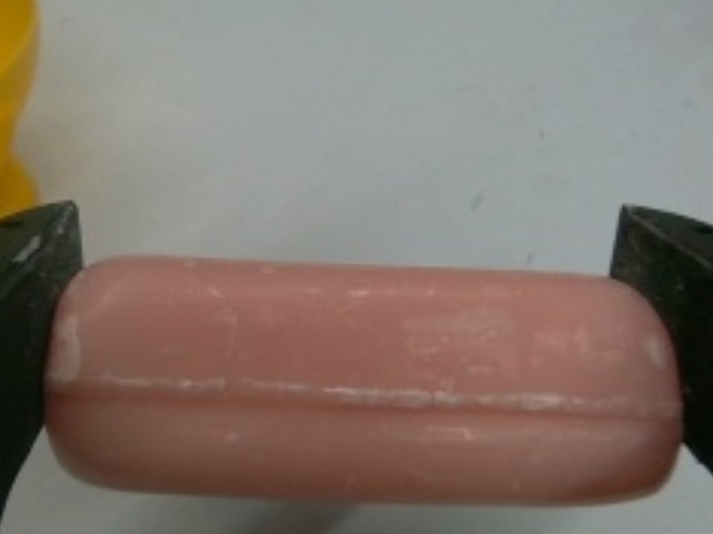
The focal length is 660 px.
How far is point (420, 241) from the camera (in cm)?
18.7
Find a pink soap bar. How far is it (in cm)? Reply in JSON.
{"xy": [277, 380], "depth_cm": 7.2}
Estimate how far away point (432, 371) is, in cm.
7.3
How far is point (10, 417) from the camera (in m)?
0.07
